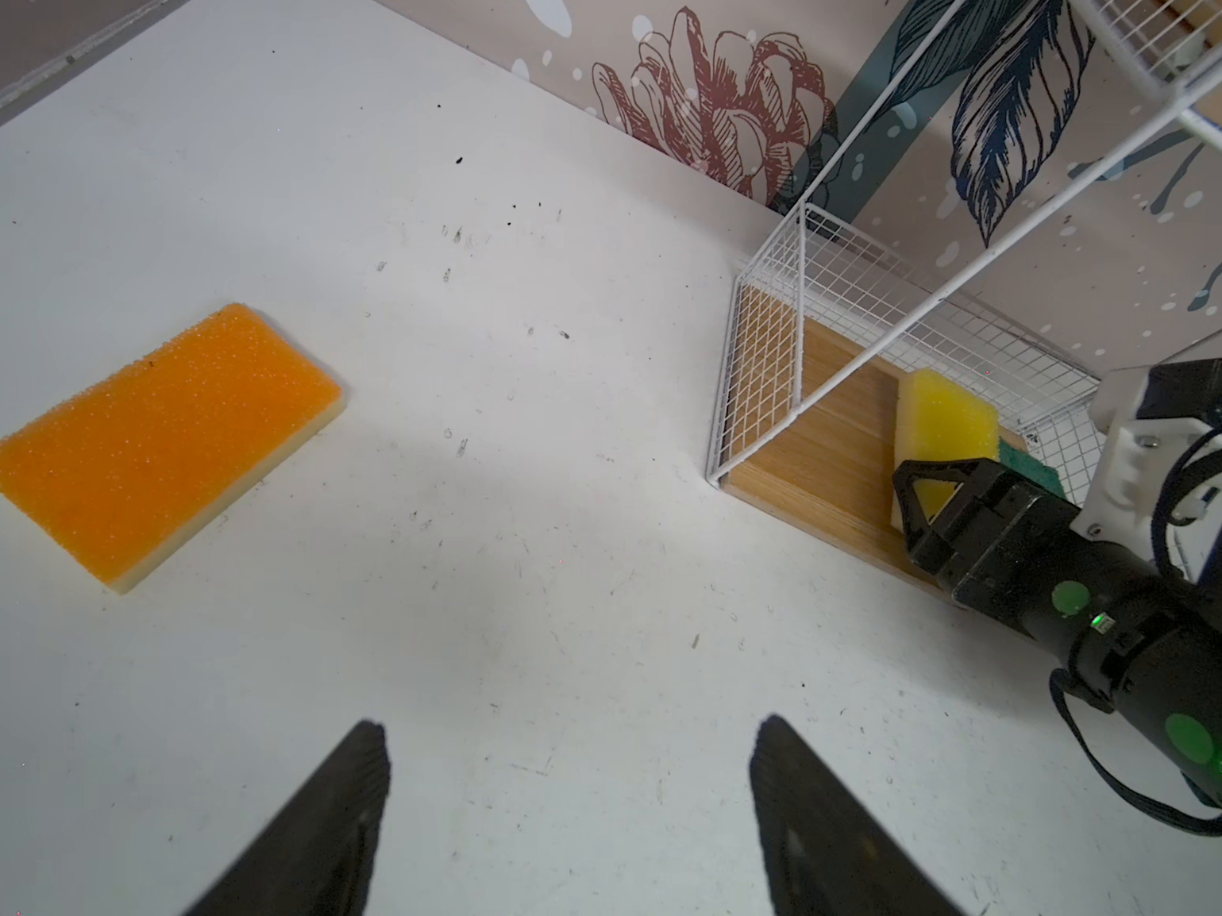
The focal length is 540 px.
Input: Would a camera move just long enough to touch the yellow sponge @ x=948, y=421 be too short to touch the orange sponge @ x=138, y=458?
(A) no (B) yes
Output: A
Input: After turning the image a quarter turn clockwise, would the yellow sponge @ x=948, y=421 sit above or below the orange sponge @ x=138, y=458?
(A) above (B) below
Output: B
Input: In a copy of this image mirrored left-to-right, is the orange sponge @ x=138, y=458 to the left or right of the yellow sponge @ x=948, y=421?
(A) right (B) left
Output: A
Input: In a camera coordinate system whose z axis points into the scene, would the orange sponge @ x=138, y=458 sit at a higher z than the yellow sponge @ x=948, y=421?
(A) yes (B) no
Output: B
